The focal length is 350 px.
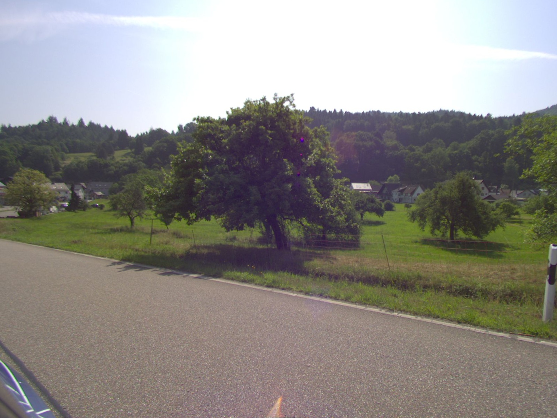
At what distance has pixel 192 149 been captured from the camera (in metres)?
12.6

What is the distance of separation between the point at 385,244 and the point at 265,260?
130ft

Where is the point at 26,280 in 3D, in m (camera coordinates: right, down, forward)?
(-5.67, 1.56, 8.04)

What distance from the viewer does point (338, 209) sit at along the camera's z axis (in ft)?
36.3

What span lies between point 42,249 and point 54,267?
6982 mm

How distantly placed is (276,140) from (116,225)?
68.2 meters

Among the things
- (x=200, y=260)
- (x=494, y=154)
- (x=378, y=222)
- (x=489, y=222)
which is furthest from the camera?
(x=378, y=222)

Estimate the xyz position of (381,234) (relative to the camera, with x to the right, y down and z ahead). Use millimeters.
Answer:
(17084, 4165, 57252)

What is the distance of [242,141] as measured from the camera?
39.6 ft

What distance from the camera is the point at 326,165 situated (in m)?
14.1

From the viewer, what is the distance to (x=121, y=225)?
7126 centimetres

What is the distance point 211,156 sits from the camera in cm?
1225

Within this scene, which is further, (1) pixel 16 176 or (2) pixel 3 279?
(1) pixel 16 176

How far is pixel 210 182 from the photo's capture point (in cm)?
1081

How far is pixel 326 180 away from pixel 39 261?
9957mm

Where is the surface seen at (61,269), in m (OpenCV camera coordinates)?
(-5.77, 1.58, 9.48)

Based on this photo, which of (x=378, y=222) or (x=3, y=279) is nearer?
(x=3, y=279)

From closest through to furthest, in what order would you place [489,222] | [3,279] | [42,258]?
[3,279] → [42,258] → [489,222]

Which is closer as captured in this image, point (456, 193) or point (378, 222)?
point (456, 193)

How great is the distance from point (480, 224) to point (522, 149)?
1094 inches

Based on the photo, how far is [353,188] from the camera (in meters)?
13.1

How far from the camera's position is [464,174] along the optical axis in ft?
153

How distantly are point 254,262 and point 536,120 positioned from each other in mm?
19259
